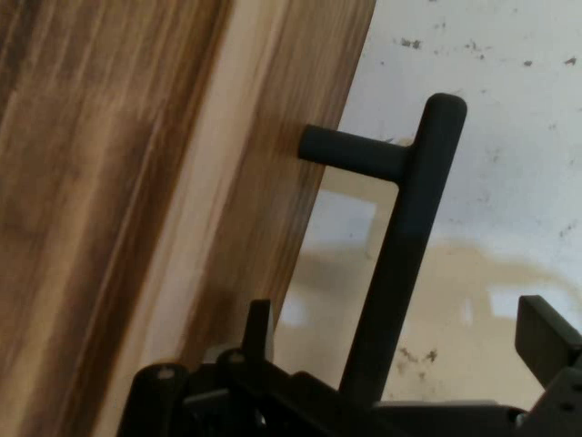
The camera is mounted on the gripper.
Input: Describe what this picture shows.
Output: A black bar handle sticks out from a brown wood-grain surface, above a pale, speckled, shiny surface, with black gripper parts along the bottom edge.
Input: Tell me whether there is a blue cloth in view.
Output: No, there isn't one.
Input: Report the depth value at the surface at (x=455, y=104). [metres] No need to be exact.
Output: Roughly 0.20 m.
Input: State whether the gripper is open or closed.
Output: The gripper appears to be open.
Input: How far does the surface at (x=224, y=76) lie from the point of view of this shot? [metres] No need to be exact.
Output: The depth is 0.15 m.
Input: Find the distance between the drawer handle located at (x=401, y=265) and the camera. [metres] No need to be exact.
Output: The camera is 0.19 m from the drawer handle located at (x=401, y=265).
